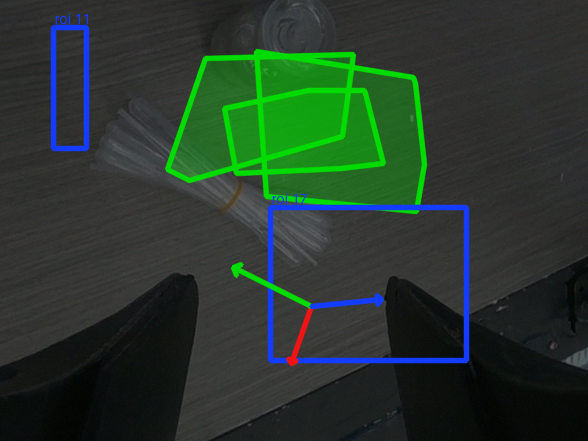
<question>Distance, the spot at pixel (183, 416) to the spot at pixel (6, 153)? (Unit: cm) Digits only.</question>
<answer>21.0</answer>
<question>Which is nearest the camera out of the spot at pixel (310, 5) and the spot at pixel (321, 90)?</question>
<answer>spot at pixel (310, 5)</answer>
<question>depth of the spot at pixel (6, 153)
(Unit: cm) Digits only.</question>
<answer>26.4</answer>
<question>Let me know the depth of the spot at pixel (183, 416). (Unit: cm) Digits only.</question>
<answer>34.1</answer>
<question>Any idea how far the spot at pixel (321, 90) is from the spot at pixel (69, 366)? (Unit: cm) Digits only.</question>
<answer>28.5</answer>
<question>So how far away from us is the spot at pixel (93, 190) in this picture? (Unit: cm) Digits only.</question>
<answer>28.6</answer>
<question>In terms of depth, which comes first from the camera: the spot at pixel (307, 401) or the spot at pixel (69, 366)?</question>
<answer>spot at pixel (69, 366)</answer>
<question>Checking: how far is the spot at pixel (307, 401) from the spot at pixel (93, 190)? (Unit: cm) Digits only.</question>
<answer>23.0</answer>
